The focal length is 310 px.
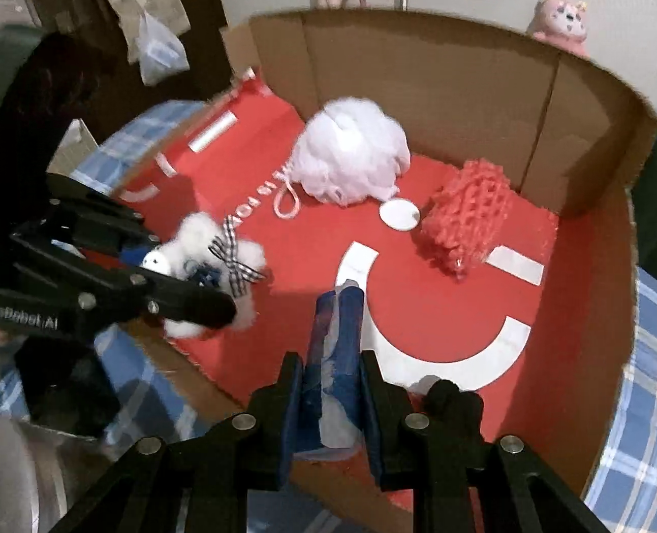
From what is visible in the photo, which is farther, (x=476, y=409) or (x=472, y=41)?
(x=472, y=41)

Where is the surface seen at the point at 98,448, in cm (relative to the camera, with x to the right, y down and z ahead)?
(-17.4, 13.5, 15.8)

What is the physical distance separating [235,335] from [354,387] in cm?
11.7

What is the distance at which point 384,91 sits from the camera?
9.46 inches

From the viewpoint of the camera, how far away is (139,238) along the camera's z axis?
143 millimetres

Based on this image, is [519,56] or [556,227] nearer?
[519,56]

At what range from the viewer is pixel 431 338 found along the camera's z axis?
0.593 feet

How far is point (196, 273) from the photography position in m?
0.143

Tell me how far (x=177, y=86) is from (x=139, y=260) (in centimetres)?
141.8

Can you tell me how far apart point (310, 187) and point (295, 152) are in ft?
0.113

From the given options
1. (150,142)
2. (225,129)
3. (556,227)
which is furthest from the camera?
(150,142)

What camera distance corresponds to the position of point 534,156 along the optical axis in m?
0.197

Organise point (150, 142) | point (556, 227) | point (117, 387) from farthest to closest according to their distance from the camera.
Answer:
point (150, 142) > point (556, 227) > point (117, 387)

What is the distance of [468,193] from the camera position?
0.179 m

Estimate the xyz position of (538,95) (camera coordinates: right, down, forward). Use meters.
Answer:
(0.147, -0.123, 0.159)

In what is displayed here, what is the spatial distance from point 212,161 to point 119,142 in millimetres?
312

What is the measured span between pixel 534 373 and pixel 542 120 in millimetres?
176

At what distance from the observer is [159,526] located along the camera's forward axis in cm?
4.1

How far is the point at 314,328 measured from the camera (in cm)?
12.8

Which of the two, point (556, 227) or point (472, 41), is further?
point (556, 227)

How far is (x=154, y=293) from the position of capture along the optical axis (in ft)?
0.375

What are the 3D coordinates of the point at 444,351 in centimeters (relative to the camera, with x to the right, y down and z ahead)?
(7.0, 5.0, 17.5)

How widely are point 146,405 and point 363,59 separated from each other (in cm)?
31.8
